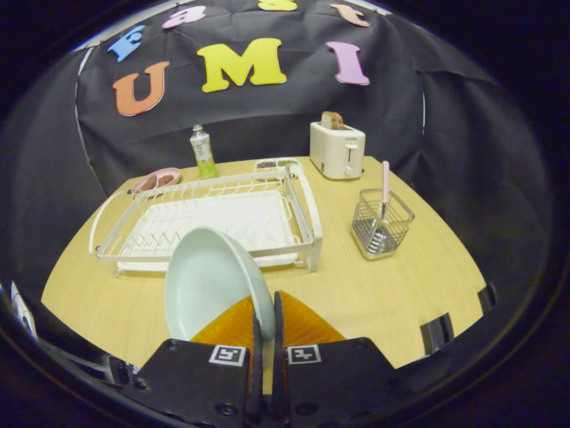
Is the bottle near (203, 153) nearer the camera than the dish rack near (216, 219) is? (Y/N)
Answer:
N
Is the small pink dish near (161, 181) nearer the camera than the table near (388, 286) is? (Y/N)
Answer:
N
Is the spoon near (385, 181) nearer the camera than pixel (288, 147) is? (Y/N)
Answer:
Y
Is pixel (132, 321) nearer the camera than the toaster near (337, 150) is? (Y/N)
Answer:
Y
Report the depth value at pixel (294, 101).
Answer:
about 62.6 centimetres
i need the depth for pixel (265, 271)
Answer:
about 29.0 centimetres
